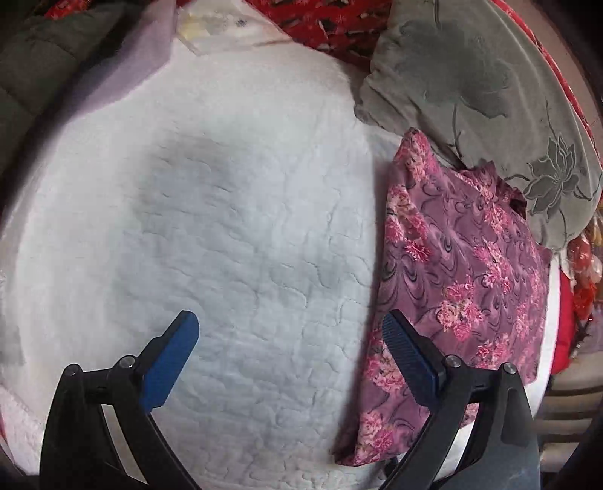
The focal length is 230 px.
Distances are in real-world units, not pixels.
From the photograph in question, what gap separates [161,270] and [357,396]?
0.512 ft

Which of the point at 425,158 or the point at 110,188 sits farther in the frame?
the point at 425,158

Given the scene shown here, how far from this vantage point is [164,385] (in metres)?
0.065

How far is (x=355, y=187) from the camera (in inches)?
7.15

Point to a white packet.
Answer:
(218, 26)

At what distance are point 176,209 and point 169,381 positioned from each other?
109 millimetres

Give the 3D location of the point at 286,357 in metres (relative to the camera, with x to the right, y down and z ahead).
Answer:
(-0.004, 0.067, 0.130)

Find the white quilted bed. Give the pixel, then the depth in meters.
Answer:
(225,225), 0.145 meters

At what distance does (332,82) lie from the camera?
22.6 centimetres

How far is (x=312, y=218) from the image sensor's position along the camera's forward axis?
0.163 metres

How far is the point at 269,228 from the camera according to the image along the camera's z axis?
0.153m

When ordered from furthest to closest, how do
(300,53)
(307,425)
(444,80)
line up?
1. (300,53)
2. (444,80)
3. (307,425)

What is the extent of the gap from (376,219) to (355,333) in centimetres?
9.1

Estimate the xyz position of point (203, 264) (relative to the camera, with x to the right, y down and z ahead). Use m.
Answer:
(-0.055, 0.010, 0.135)

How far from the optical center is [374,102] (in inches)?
8.28

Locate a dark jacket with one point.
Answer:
(34, 75)

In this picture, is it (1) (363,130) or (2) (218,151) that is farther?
(1) (363,130)

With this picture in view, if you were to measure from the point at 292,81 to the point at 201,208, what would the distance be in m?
0.177

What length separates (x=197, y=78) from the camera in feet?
0.578

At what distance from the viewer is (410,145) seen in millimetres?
180

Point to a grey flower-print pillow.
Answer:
[470, 83]
